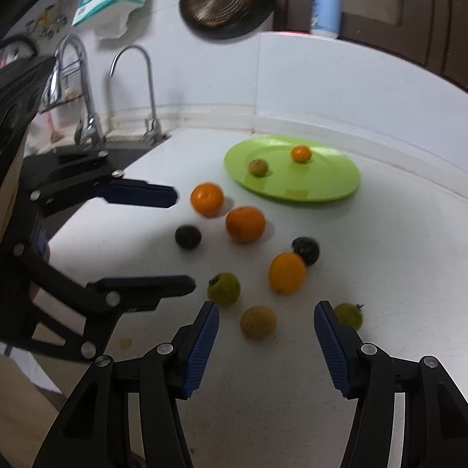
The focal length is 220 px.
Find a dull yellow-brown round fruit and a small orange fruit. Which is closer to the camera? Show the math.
Dull yellow-brown round fruit: pixel (258, 321), depth ≈ 15.8 cm
Small orange fruit: pixel (207, 198), depth ≈ 23.6 cm
Depths: 15.8 < 23.6
Answer: dull yellow-brown round fruit
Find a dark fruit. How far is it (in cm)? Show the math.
Location: (306, 247)
Endpoints: (297, 238), (317, 259)
Apparent size = √((317 - 297)² + (259 - 238)²) = 29 px
Real size ≈ 2.8 cm
Distance from the camera = focal length · real size / apparent size = 220 · 2.8 / 29 = 21.2 cm
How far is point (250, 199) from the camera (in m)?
0.28
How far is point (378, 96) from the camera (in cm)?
33.5
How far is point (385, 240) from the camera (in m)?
0.25
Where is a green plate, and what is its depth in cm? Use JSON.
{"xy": [330, 176], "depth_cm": 33.0}
